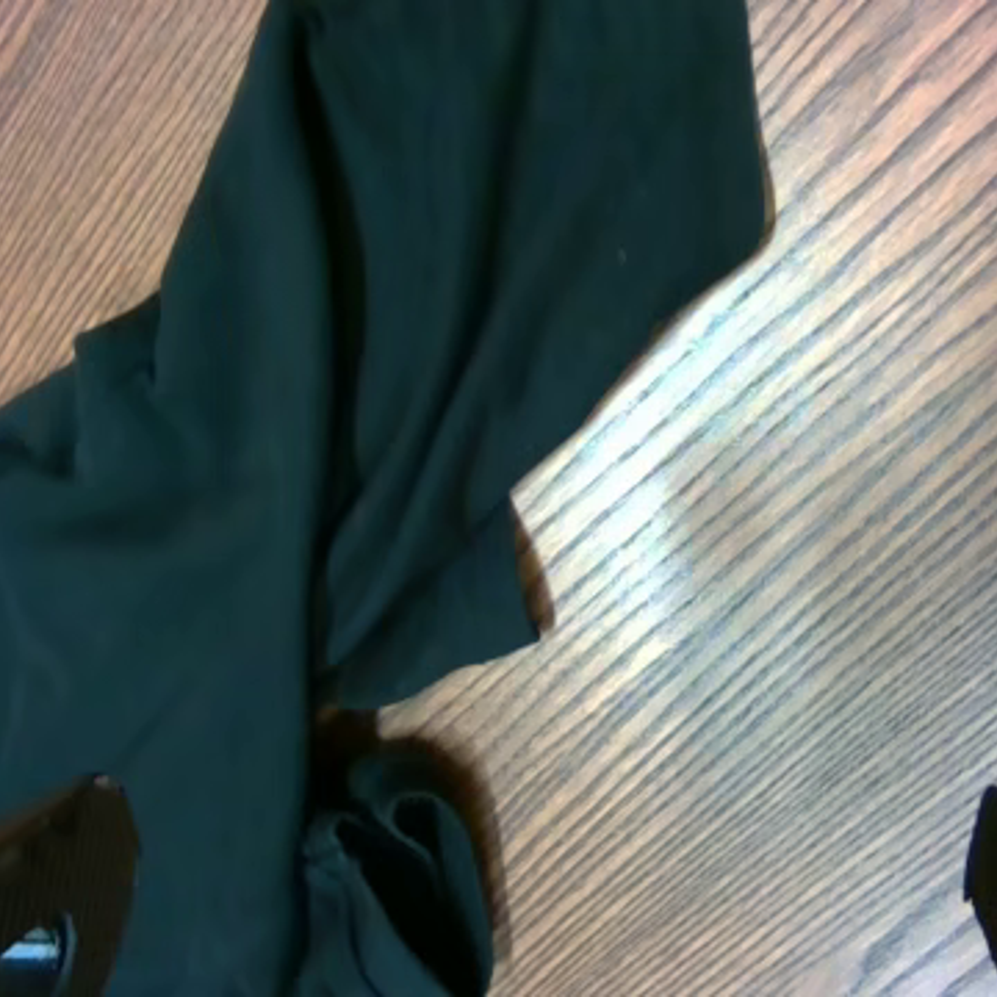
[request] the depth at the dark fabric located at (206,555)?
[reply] about 27.2 cm
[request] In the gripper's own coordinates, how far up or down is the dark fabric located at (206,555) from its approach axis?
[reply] down 5.9 cm
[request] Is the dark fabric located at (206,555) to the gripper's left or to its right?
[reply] left
